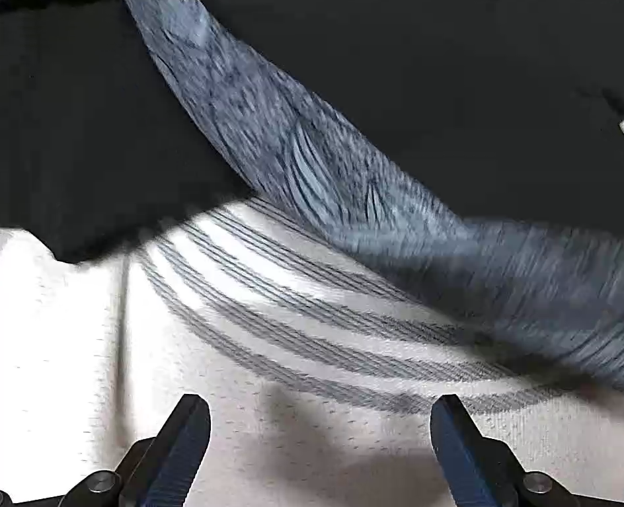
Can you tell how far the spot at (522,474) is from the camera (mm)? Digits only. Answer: 69
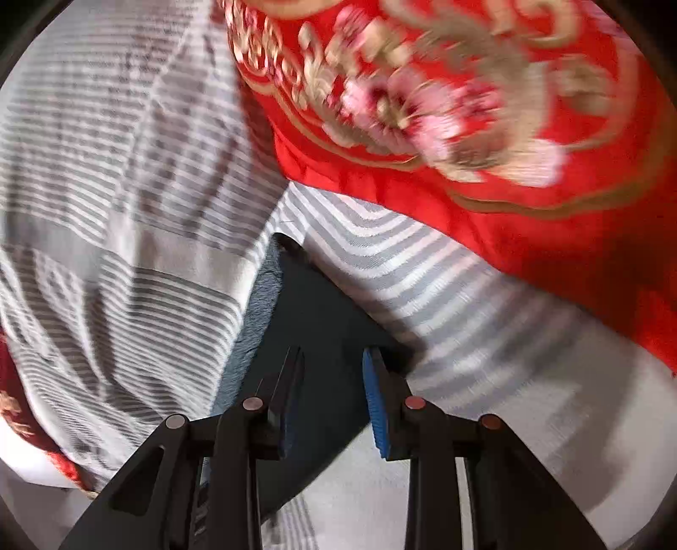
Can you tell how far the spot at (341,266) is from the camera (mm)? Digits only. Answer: 190
